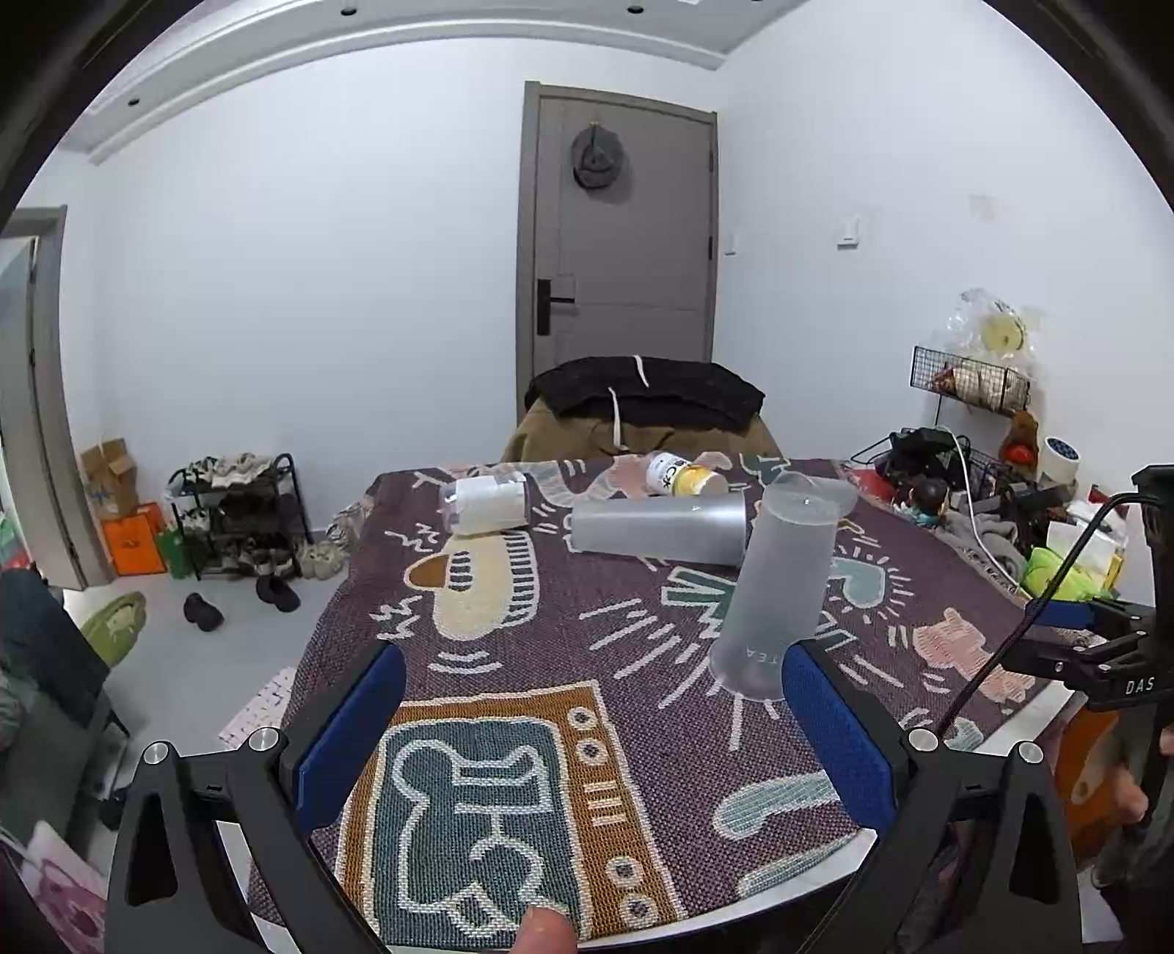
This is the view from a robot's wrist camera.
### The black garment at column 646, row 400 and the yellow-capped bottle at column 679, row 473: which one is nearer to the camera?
The yellow-capped bottle.

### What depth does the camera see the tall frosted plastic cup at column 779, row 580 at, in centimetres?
28.2 centimetres.

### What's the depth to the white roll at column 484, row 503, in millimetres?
523 millimetres.

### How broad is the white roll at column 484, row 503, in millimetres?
95 millimetres.

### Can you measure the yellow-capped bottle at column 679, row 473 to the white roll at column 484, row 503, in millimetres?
263 millimetres.

